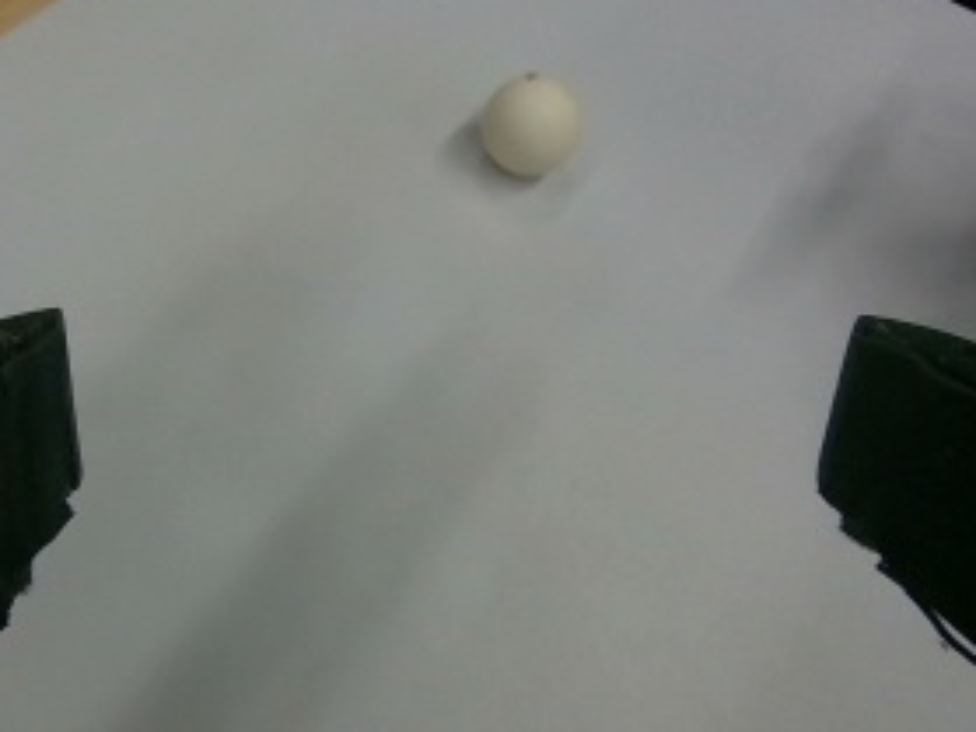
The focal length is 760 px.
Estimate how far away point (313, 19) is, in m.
0.356
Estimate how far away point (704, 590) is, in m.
0.247
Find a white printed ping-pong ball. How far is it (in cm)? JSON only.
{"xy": [529, 120], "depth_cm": 29.3}
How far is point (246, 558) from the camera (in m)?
0.238
